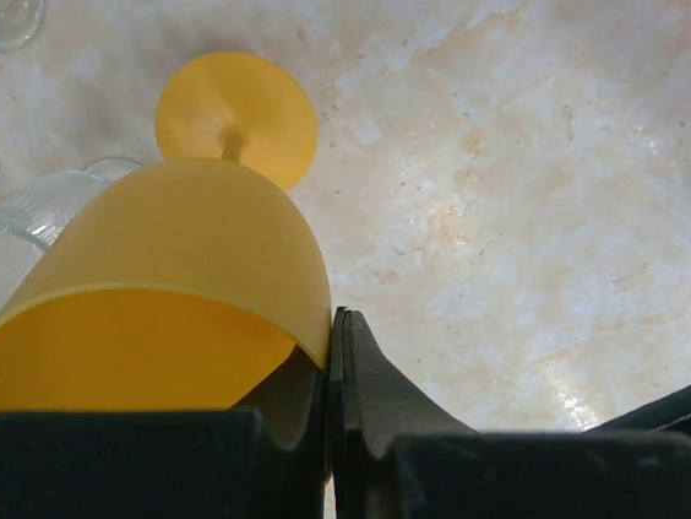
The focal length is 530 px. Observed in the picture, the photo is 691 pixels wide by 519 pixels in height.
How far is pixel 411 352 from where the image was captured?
1.090 ft

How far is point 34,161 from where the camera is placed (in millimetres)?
292

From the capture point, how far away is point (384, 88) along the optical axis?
0.876ft

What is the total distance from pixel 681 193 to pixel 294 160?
20.5cm

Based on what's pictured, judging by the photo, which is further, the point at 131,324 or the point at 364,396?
the point at 131,324

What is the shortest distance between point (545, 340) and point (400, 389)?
260mm

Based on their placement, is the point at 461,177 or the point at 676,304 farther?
the point at 676,304

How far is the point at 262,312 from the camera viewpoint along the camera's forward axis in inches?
3.94

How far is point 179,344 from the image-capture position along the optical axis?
0.504ft

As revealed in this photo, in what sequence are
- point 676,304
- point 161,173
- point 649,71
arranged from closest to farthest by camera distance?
point 161,173, point 649,71, point 676,304

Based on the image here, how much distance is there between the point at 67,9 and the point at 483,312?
27.6cm

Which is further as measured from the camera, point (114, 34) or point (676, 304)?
point (676, 304)

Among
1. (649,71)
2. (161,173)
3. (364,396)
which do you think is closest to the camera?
(364,396)

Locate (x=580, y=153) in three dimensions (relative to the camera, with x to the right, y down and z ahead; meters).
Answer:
(0.122, -0.055, 0.275)

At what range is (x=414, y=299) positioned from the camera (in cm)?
31.7

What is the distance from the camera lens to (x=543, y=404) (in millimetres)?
343

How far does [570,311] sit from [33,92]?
0.324 meters

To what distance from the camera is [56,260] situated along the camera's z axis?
10.5 cm

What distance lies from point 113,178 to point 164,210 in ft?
0.664

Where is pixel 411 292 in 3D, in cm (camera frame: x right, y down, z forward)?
(3.9, 1.9, 31.4)

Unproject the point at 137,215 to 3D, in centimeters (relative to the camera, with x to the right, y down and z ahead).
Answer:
(-4.5, -1.0, 11.3)

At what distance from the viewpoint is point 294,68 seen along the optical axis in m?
0.265

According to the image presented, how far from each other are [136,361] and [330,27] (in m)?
0.186
